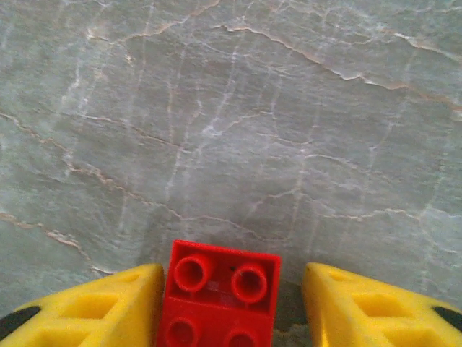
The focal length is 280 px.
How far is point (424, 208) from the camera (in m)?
0.094
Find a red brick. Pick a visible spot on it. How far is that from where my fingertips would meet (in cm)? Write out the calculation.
Where the fingertips would meet: pixel (235, 277), depth ≈ 9.3 cm
Red brick: pixel (220, 300), depth ≈ 7.6 cm
Ahead = object depth − fingertip depth = 7.6 − 9.3 = -1.7 cm
Right of the fingertips ≈ -0.4 cm
Down from the fingertips ≈ 0.0 cm
Straight-line distance = √(ahead² + right² + down²) = √((-1.7)² + (-0.4)² + 0.0²) = 1.7 cm
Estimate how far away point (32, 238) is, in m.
0.108
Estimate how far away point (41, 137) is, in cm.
11.5
